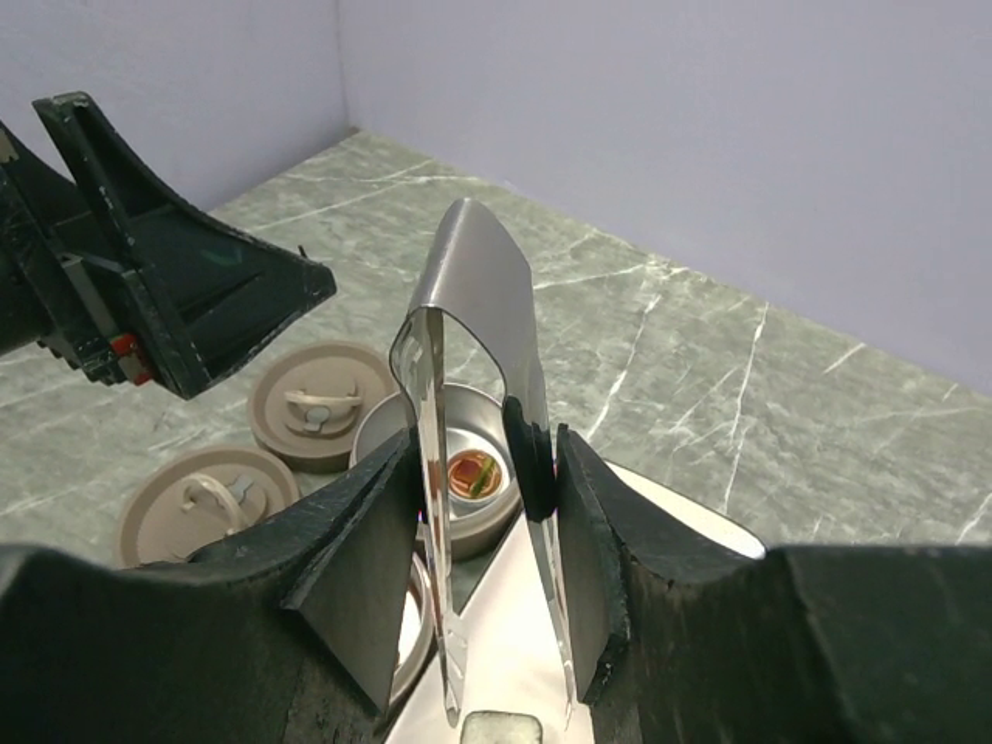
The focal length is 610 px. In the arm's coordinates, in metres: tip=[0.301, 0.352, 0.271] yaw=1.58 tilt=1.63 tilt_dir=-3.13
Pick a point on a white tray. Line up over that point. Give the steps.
White tray: pixel (515, 675)
Going straight down, the gripper lands at: (485, 443)
Offset right in the picture ≈ 0.016 m
Offset up in the picture ≈ 0.016 m (measured in the arm's xy plane; from this camera angle, the point appears below the landing spot)
Picture right, in the arm's axes = (cos(yaw), sin(yaw)) = (cos(1.58), sin(1.58)) = (-0.009, 1.000)
Picture up, in the arm's axes = (-sin(yaw), cos(yaw)) = (-1.000, -0.009)
Move = offset right × picture right + offset up × picture up = 0.016 × (-0.009, 1.000) + 0.016 × (-1.000, -0.009) = (-0.016, 0.016) m
Target = tip + move = (0.301, 0.352) + (-0.016, 0.016) = (0.285, 0.368) m
Distance to move = √((-0.016)² + 0.016²) = 0.023 m
Lined up already (within 0.02 m)? 0.023 ≥ 0.02, so no
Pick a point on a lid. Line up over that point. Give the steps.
Lid: pixel (214, 492)
Going straight down, the gripper lands at: (485, 443)
Offset right in the picture ≈ -0.172 m
Offset up in the picture ≈ 0.110 m (measured in the arm's xy plane; from this camera angle, the point appears below the landing spot)
Picture right, in the arm's axes = (cos(yaw), sin(yaw)) = (cos(1.58), sin(1.58)) = (-0.009, 1.000)
Picture up, in the arm's axes = (-sin(yaw), cos(yaw)) = (-1.000, -0.009)
Move = offset right × picture right + offset up × picture up = -0.172 × (-0.009, 1.000) + 0.110 × (-1.000, -0.009) = (-0.108, -0.173) m
Target = tip + move = (0.301, 0.352) + (-0.108, -0.173) = (0.193, 0.179) m
Distance to move = √((-0.108)² + (-0.173)²) = 0.204 m
Lined up already (within 0.02 m)? 0.204 ≥ 0.02, so no
